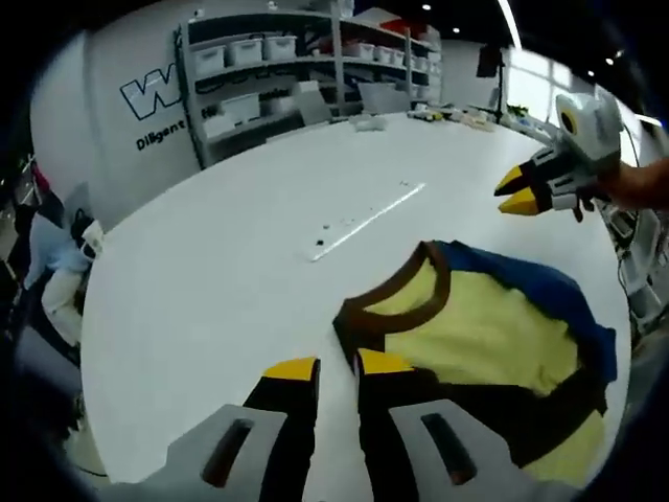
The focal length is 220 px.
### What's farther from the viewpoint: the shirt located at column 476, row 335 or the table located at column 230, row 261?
the table

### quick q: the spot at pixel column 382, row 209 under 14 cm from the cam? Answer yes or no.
no

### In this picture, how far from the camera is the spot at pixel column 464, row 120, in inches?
39.7 in

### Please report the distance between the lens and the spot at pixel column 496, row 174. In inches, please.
18.4 in

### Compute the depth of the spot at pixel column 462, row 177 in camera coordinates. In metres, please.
0.440 m

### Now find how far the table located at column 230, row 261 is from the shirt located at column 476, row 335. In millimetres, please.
312 mm

